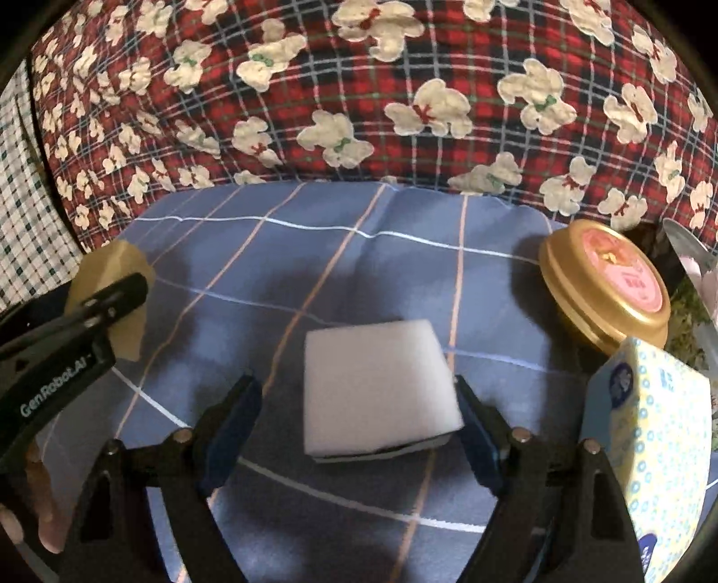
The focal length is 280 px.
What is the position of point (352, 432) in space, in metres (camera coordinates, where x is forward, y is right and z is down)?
(0.090, 0.001, 0.044)

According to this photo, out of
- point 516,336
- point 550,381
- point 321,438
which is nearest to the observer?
point 321,438

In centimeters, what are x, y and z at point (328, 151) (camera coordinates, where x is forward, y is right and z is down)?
(25.2, -2.3, -16.2)

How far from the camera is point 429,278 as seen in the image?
18.0cm

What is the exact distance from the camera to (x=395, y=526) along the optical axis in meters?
0.089

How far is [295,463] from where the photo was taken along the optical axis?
11.0 cm

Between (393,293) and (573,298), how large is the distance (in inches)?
4.38

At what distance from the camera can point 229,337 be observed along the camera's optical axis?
16.0cm

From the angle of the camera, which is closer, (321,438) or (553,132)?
(321,438)

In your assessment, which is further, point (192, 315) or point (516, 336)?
point (192, 315)

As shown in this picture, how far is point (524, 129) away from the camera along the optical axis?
0.558 feet

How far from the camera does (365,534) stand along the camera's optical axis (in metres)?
0.087

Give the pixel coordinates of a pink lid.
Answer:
[606, 287]

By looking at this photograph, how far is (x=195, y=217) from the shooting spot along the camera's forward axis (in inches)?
10.99

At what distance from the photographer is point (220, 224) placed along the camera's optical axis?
25.6cm

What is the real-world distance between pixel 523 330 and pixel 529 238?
0.336ft

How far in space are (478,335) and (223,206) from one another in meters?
0.297

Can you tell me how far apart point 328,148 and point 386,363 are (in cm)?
23.7
